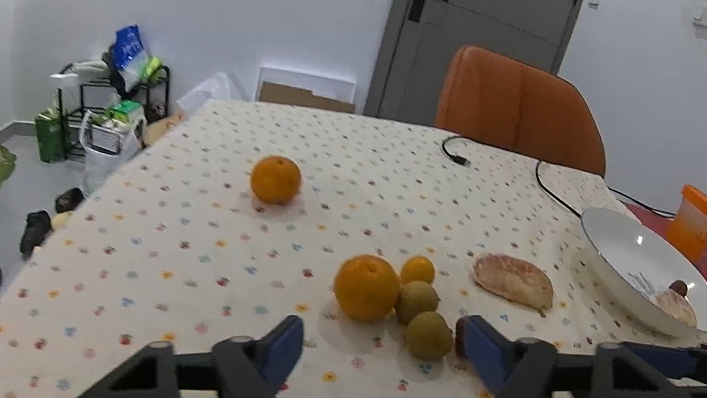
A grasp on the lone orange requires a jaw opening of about 4.2 cm.
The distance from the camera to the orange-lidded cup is 43.4 cm.
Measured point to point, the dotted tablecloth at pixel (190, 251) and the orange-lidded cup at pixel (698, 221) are 65.8 cm apart.
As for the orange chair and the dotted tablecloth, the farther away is the orange chair.
